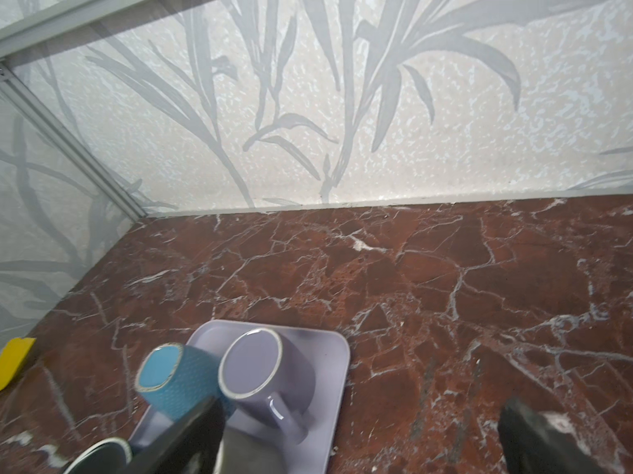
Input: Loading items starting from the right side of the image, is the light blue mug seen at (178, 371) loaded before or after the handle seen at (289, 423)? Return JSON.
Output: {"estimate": "after"}
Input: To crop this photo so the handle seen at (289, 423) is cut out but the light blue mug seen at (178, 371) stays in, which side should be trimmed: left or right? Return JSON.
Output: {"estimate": "right"}
